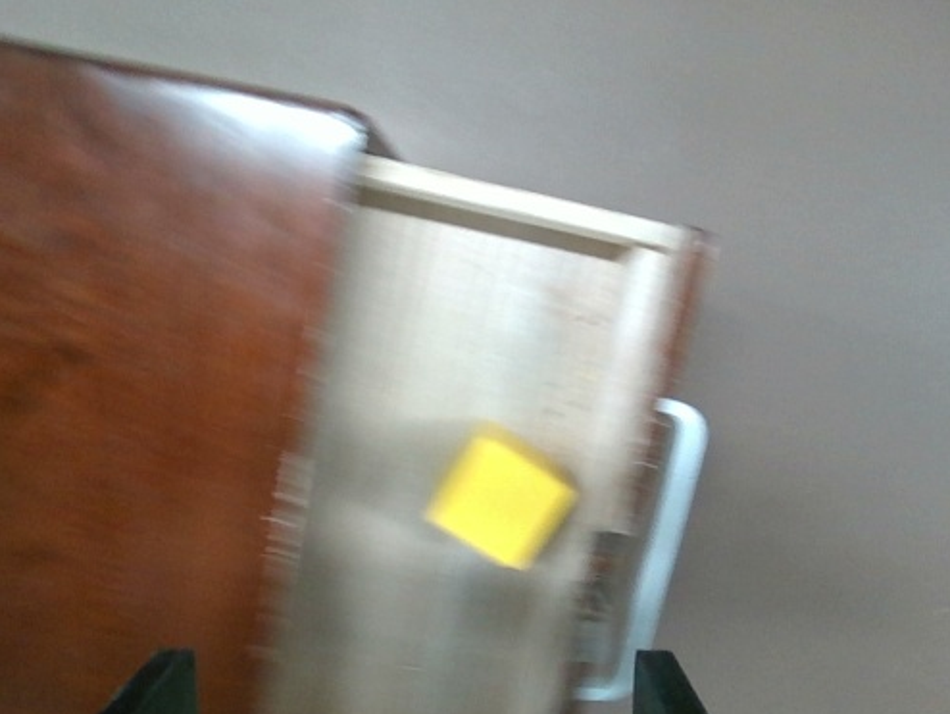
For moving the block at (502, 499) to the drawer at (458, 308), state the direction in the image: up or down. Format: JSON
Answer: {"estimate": "up"}
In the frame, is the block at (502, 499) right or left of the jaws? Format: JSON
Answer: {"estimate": "right"}
